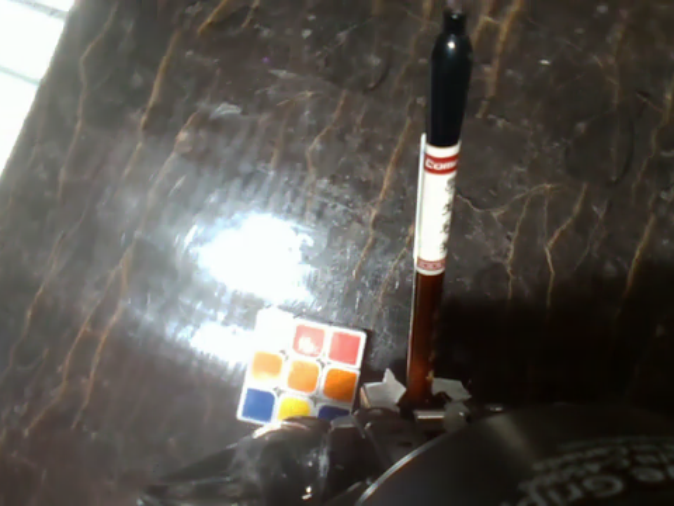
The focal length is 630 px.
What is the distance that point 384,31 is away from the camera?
0.38 metres

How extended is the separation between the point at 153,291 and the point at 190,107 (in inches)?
4.36

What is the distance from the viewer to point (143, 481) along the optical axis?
359 mm

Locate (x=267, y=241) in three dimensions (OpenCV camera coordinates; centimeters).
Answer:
(-4.1, -0.7, 36.9)

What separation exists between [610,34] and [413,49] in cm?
11.3

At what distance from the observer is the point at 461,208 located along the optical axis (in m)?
0.37

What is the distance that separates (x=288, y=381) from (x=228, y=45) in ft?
0.66

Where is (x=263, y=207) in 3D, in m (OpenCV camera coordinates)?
(-0.043, -0.027, 0.370)

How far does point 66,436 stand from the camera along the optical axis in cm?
36.0

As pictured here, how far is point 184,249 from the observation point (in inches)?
14.48

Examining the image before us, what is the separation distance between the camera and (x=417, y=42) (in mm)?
377

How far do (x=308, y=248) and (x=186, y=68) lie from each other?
12.9 cm

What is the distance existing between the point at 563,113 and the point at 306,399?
0.22m

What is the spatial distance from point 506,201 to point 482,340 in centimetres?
8.1

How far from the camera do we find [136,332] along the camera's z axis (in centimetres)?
36.4

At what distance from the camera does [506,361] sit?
1.204ft

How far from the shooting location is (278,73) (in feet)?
1.23

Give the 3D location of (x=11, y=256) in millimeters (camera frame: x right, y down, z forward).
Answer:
(-191, 2, 366)
